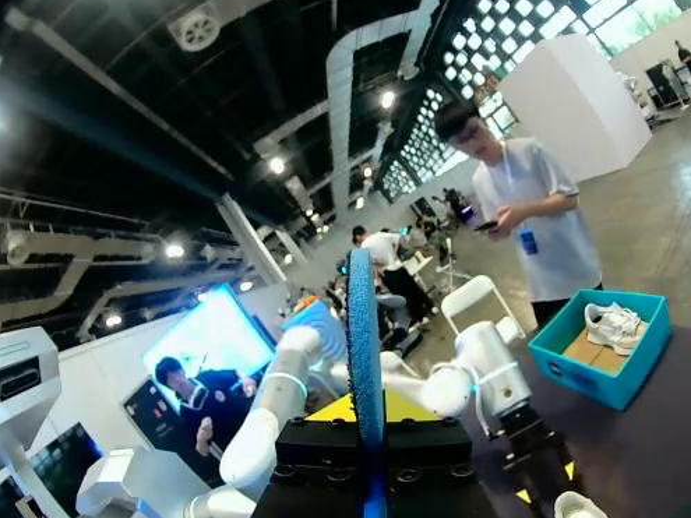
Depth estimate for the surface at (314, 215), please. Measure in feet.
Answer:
The distance from the camera to the surface at (314, 215) comes out to 24.1 ft.
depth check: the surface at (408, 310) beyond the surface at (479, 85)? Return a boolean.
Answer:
false
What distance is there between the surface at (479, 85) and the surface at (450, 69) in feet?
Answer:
From the surface at (479, 85) to the surface at (450, 69) it is 3.1 ft.
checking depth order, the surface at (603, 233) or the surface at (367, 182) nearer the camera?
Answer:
Between the surface at (603, 233) and the surface at (367, 182), the one closer to the camera is the surface at (603, 233).
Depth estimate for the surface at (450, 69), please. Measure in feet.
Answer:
The camera sees the surface at (450, 69) at a depth of 19.2 ft.
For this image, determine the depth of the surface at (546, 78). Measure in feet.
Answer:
Seen from the camera, the surface at (546, 78) lies at a depth of 11.9 ft.
